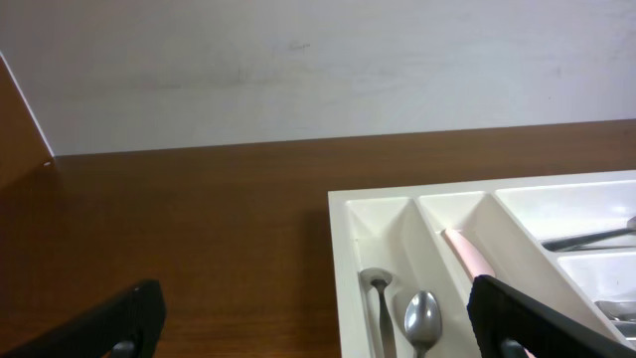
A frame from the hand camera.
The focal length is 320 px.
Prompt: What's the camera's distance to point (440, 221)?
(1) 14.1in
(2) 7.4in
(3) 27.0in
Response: 1

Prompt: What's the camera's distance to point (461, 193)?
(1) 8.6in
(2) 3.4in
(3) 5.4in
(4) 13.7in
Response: 4

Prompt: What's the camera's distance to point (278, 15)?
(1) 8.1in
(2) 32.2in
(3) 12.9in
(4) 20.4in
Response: 4

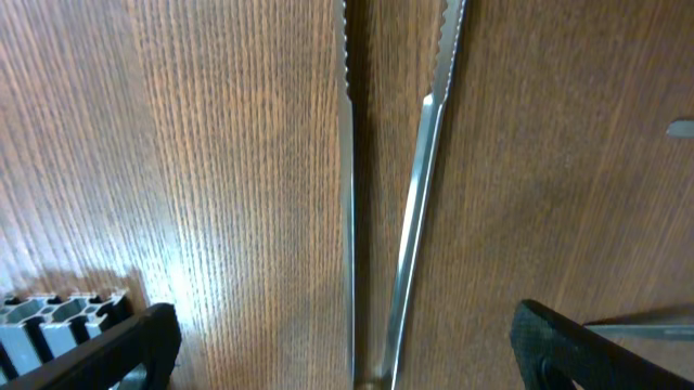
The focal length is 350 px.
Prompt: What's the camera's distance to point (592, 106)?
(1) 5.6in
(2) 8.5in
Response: 1

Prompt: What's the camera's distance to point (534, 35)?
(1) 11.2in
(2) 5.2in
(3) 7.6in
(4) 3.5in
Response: 2

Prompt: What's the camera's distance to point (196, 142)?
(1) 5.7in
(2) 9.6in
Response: 1

